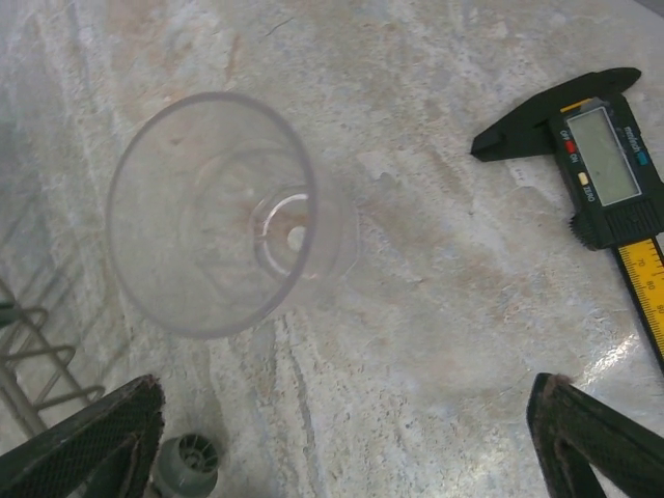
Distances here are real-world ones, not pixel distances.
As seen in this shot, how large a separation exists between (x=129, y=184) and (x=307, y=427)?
0.15 metres

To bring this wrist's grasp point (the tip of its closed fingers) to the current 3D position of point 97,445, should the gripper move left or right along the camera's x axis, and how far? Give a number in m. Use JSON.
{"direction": "left", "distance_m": 0.044}

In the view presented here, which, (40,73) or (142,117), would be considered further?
(40,73)

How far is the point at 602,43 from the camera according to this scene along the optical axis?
0.591 feet

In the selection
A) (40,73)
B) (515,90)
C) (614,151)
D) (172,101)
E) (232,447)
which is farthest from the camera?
(40,73)

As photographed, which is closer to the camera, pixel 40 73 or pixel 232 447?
pixel 232 447

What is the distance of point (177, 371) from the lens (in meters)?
0.24

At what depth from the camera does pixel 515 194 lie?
0.19m

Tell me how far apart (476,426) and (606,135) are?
5.46 inches

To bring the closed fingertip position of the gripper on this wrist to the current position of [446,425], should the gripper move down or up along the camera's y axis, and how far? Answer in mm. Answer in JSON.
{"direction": "down", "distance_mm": 49}

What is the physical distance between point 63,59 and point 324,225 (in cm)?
23.8

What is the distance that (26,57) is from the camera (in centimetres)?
30.2

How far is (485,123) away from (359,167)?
0.06m

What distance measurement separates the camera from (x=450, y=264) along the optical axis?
0.20 m

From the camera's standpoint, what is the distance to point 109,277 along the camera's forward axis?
0.26 meters

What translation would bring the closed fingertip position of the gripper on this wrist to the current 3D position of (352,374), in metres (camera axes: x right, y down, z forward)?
(0.006, 0.029, 0.112)

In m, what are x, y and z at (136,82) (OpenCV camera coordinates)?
(-0.132, -0.110, 0.265)

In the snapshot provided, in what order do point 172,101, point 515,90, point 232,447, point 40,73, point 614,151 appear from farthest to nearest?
point 40,73 > point 172,101 > point 232,447 > point 515,90 > point 614,151

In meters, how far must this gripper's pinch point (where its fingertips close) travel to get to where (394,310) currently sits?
0.11

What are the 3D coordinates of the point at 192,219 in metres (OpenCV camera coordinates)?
(-0.084, -0.018, 0.239)

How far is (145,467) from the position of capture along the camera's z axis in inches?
3.45

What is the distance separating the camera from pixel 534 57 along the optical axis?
7.43 inches

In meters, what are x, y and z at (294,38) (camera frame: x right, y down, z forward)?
(-0.024, -0.120, 0.230)

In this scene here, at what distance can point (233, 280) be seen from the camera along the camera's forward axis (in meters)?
0.23

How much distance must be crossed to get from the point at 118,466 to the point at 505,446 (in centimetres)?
16.3

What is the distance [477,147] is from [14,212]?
32.2cm

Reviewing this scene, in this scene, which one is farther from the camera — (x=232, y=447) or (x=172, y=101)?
(x=172, y=101)
